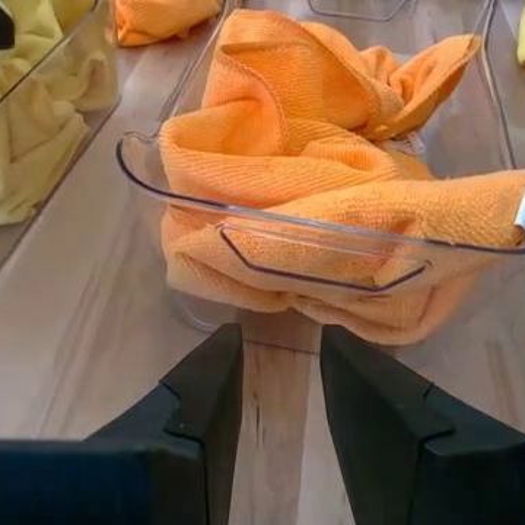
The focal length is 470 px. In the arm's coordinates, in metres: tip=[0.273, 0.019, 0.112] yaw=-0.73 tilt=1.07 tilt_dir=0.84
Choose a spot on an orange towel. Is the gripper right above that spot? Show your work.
Orange towel: at (271, 152)
Spot straight below the gripper: (266, 503)
Gap right in the picture ≈ 0.002 m
Gap up in the picture ≈ 0.125 m
Picture right, in the arm's axes = (cos(yaw), sin(yaw)) = (cos(-0.73), sin(-0.73)) = (0.745, -0.667)
Picture up, in the arm's axes = (-sin(yaw), cos(yaw)) = (0.667, 0.745)
Move = gap right * picture right + gap up * picture up = 0.002 * (0.745, -0.667) + 0.125 * (0.667, 0.745) = (0.085, 0.092) m
New position = tip + move = (0.273, 0.019) + (0.085, 0.092) = (0.358, 0.111) m
Distance to move = sqrt(0.085^2 + 0.092^2) = 0.125 m
Lined up (within 0.02 m)? 0.125 >= 0.02, so no
